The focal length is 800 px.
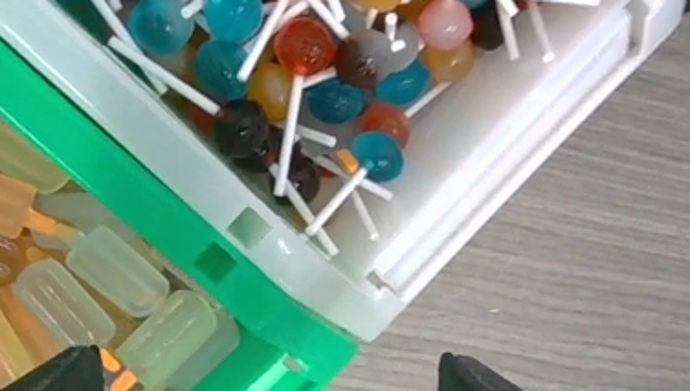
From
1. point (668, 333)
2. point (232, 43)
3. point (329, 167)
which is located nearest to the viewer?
point (232, 43)

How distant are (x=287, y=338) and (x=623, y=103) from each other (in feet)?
0.469

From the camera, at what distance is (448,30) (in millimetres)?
216

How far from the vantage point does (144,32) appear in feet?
0.619

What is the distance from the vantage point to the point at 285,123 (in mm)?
209

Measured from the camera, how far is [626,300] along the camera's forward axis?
0.270 meters

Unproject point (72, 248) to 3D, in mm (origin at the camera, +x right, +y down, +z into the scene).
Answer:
(-71, 14, 200)

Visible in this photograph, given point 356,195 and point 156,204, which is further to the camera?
point 356,195

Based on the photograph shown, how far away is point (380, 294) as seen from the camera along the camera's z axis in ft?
0.665

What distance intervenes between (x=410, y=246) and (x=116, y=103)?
86 mm

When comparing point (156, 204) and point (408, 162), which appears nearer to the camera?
point (156, 204)

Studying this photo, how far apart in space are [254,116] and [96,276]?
60mm

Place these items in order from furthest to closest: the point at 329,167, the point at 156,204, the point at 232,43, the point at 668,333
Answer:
the point at 668,333 > the point at 329,167 > the point at 232,43 > the point at 156,204

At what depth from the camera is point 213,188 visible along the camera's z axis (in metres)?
0.157

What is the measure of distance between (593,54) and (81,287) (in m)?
0.145

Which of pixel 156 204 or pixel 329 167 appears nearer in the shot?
pixel 156 204

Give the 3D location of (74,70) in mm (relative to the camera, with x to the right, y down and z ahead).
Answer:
(-51, -23, 148)

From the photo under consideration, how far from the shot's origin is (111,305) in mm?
210

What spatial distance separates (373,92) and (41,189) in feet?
0.309

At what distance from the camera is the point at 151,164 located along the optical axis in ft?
0.506

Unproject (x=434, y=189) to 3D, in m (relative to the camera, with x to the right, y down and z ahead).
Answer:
(0.022, -0.001, 0.207)

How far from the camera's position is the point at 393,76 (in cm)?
22.5

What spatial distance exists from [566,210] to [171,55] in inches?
5.36
